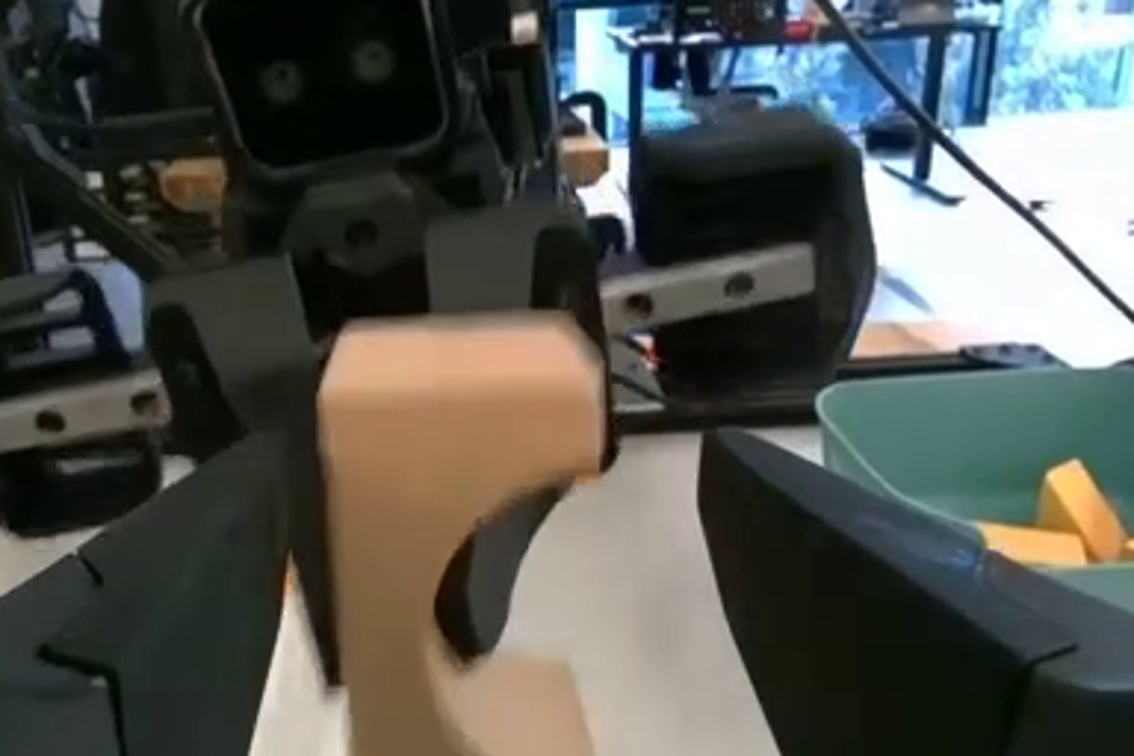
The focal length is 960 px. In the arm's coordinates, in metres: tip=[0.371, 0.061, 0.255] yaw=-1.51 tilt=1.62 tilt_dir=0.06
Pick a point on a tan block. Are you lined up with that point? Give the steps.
Tan block: at (450, 473)
Where the gripper would land if it went straight down: (519, 479)
Offset right in the image ≈ -0.008 m
Offset up in the image ≈ 0.000 m
Image right, in the arm's axes = (cos(yaw), sin(yaw)) = (cos(-1.51), sin(-1.51)) = (0.061, -0.998)
Image up, in the arm's axes = (-sin(yaw), cos(yaw)) = (0.998, 0.061)
Move = offset right × image right + offset up × image up = -0.008 × (0.061, -0.998) + 0.000 × (0.998, 0.061) = (0.000, 0.008) m
New position = tip + move = (0.371, 0.061) + (0.000, 0.008) = (0.371, 0.069) m
Distance to move = √(0.000² + 0.008²) = 0.008 m
Lined up (within 0.02 m)? 0.008 < 0.02, so yes
